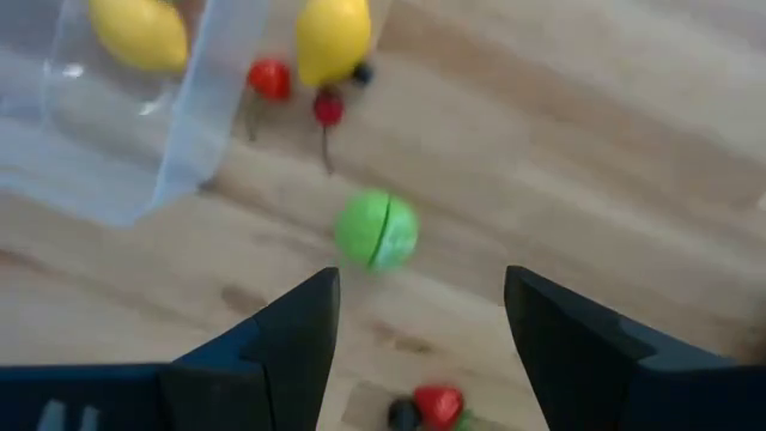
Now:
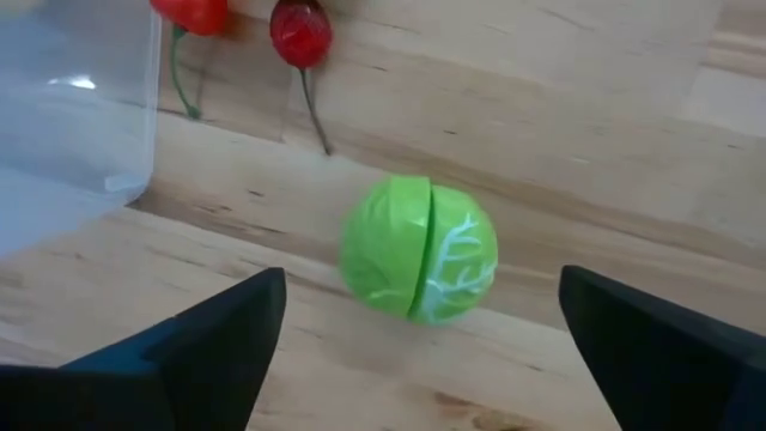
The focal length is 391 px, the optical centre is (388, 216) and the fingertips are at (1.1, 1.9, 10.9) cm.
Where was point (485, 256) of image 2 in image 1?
[411, 233]
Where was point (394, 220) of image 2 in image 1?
[369, 214]
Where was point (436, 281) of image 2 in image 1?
[386, 241]
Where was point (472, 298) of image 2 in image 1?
[402, 255]
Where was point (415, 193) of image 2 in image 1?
[381, 202]
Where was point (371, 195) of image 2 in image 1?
[357, 200]
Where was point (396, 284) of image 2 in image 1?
[364, 244]
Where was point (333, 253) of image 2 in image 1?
[325, 229]
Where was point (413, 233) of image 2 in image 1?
[377, 218]
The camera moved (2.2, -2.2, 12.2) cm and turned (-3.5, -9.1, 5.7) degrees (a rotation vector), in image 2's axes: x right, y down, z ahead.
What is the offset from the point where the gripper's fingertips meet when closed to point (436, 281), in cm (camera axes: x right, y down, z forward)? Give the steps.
Match in image 1: (386, 241)
Lens distortion: small
Corrected for the turn = (386, 241) rotated by (3.5, 9.1, -5.7) degrees = (450, 214)
Disparity in y = 214 - 281 = -67 px
Pixels from centre = 214 - 216 = -2 px
Depth = (focal length · move down - pixels from centre · move ahead) / disparity = (391 · (-2.2) - (-2) · 12.2) / (-67) = (-860.2 - (-24.4)) / (-67) = -835.8 / (-67) = 12.5 cm
Right of the camera = (x - centre x) · depth / focal length = (436 - 388) · 12.5 / 391 = 1.5 cm
Down from the camera = (y - centre y) · depth / focal length = (281 - 216) · 12.5 / 391 = 2.1 cm
Offset = (right, down, depth) - fingertips = (1.5, 2.1, 12.5) - (1.1, 1.9, 10.9) = (0.4, 0.2, 1.6) cm
Between the fingers? maybe
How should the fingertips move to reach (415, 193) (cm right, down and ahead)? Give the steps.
Match in image 1: (381, 202)
Lens distortion: small, but the parallax is too slight for a reliable depth
Estimated depth ≈ 12.1 cm
Right of the camera = (x - centre x) · depth / focal length = (415 - 388) · 12.1 / 391 = 0.8 cm
Down from the camera = (y - centre y) · depth / focal length = (193 - 216) · 12.1 / 391 = -0.7 cm
Offset = (right, down, depth) - fingertips = (0.8, -0.7, 12.1) - (1.1, 1.9, 10.9) = (-0.3, -2.6, 1.2) cm
Between the fingers? no
